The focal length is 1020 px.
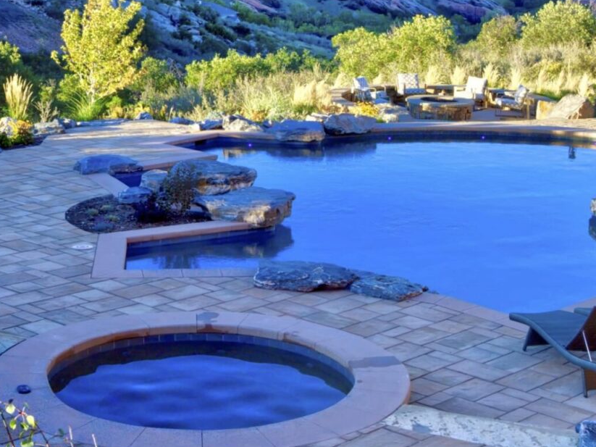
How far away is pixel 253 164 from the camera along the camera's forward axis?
44.0 feet

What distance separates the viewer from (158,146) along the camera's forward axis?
1373cm

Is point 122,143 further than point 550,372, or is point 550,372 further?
point 122,143

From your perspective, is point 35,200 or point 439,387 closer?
point 439,387

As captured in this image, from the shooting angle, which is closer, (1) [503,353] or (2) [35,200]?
(1) [503,353]

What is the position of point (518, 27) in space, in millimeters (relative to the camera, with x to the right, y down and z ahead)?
(7322, -6502, 33484)

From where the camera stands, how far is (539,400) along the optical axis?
228 inches

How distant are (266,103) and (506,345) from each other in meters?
10.3

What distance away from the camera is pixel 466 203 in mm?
11308

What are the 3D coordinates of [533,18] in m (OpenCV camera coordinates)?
(6.18, -5.38, 26.52)

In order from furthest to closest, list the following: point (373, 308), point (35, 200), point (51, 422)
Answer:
point (35, 200) > point (373, 308) > point (51, 422)

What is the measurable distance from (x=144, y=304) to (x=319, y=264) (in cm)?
149

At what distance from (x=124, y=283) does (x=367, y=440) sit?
3238 mm

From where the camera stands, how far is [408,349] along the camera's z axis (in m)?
6.58

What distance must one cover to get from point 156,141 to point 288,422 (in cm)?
921

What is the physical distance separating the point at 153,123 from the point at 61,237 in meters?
6.94

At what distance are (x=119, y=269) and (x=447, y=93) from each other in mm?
11716

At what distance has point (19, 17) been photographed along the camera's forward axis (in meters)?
46.5

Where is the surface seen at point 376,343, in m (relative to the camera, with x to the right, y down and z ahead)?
(0.52, 0.79, 6.65)

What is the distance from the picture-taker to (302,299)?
24.7ft

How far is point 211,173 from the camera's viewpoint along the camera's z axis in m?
10.6

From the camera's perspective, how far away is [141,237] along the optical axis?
9.29 m

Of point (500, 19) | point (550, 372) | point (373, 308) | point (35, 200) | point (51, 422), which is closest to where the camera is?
point (51, 422)
